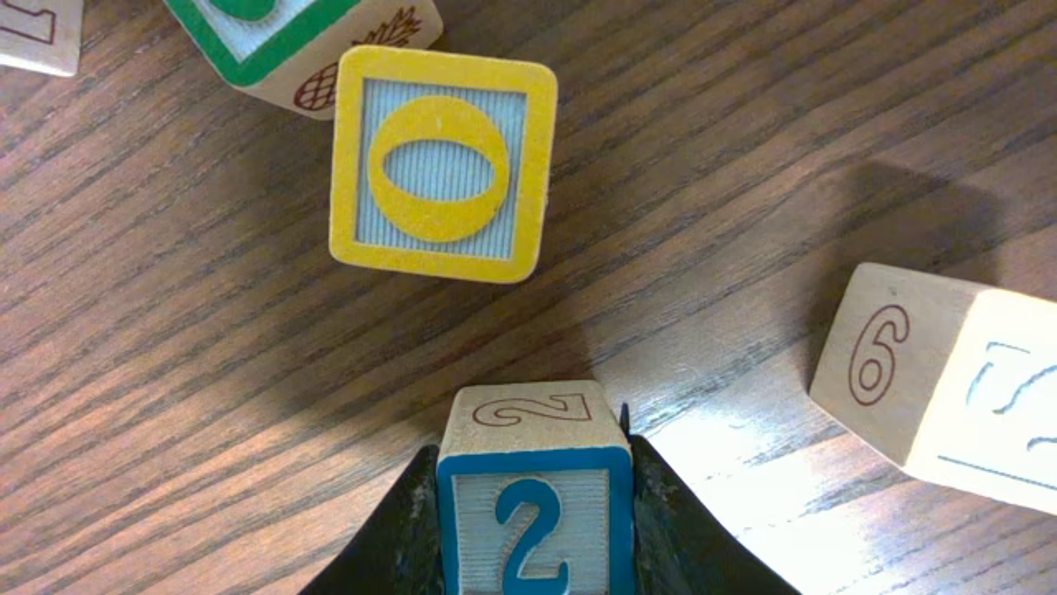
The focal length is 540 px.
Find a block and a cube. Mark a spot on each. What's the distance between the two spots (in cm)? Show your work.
Block: at (534, 463), depth ≈ 7.9 cm
Cube: at (446, 114), depth ≈ 7.2 cm
Offset across the image ≈ 5.1 cm
Depth offset = 7.9 - 7.2 = 0.7 cm
Distance = √(offset across the image² + depth offset²) = √(5.1² + 0.7²) = 5.1 cm
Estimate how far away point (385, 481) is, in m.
0.12
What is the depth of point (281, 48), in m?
0.07
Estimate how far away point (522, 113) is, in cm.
7.3
